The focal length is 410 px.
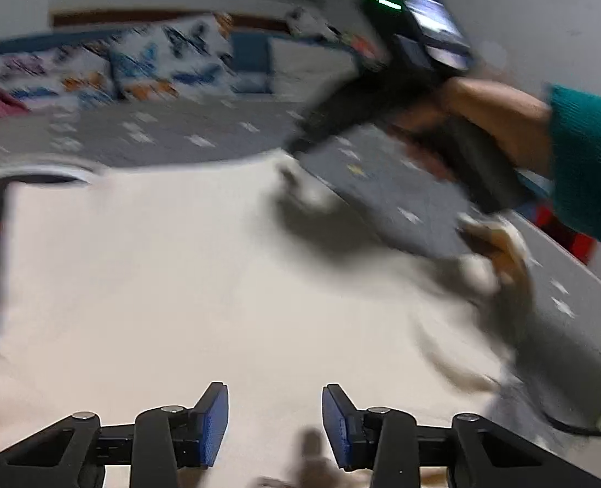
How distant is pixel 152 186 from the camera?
0.322 metres

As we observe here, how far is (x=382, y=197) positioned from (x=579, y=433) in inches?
11.40

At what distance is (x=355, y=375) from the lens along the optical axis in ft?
0.640

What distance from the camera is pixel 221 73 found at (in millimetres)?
1886

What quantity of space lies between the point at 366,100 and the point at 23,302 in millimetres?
259

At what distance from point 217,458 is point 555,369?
23.6 centimetres

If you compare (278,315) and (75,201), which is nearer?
(278,315)

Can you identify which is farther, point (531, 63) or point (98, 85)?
point (531, 63)

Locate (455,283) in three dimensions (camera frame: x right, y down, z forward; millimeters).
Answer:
(116, 27, 288)

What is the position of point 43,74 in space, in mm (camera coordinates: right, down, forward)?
(-1051, -753, 1353)

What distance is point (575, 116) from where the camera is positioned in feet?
0.710

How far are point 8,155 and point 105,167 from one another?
5.27 inches

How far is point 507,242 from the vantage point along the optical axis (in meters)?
0.335

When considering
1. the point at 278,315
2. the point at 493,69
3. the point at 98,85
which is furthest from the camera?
the point at 493,69

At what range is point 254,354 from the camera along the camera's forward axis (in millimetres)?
192

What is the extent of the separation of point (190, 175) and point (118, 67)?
5.281ft

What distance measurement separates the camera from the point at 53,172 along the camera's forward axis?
338 millimetres

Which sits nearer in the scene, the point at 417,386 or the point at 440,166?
the point at 417,386

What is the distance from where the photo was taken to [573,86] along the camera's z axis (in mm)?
1654

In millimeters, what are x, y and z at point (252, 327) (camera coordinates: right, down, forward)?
(-25, 43, 208)

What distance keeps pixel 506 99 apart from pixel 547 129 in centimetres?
3.6

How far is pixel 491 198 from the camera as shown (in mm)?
275

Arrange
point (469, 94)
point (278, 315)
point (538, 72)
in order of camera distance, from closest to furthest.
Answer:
point (278, 315)
point (469, 94)
point (538, 72)
